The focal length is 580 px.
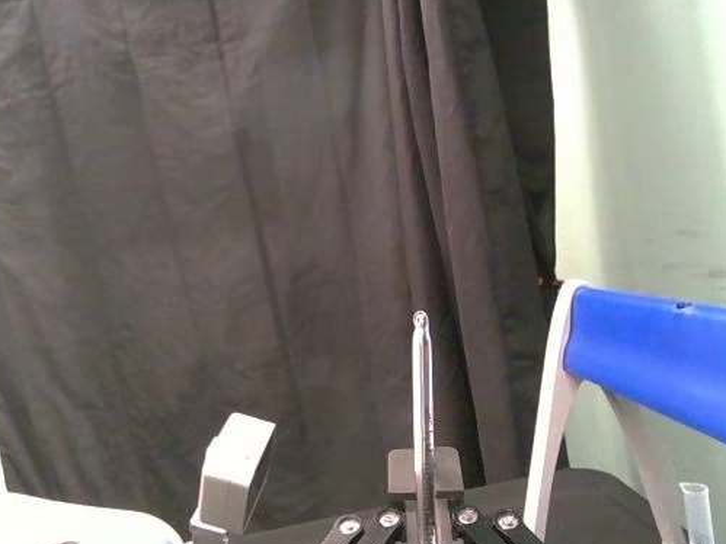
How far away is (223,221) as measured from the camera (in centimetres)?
119.3

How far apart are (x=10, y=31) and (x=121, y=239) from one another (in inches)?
19.87

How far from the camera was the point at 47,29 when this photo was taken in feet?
3.995

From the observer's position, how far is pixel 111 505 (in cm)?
127.3

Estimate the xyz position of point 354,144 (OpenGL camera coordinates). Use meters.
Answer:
(-0.017, 0.254, -1.142)

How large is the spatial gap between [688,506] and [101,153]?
121.0 cm

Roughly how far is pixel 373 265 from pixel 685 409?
822 mm

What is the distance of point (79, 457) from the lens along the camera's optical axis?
127.5 centimetres

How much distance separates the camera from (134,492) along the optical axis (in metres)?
1.266

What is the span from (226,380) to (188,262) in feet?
0.851

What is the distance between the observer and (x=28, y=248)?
1259 millimetres

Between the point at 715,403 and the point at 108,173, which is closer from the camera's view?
the point at 715,403

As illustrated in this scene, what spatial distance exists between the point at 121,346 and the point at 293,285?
0.400 metres

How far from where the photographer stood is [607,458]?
3.914ft

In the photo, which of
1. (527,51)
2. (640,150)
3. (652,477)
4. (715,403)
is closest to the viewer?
(715,403)

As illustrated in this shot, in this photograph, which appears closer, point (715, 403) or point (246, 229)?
point (715, 403)

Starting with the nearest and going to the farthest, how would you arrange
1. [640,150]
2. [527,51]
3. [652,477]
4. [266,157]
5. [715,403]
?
[715,403], [652,477], [640,150], [527,51], [266,157]

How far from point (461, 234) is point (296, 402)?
0.555 meters

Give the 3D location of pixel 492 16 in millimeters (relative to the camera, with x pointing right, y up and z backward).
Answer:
(248, 490, -1073)

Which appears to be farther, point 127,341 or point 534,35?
point 127,341

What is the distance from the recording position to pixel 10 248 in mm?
1264

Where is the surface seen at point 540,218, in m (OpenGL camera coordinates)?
(0.347, 0.104, -1.104)

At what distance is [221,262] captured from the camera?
3.939 feet
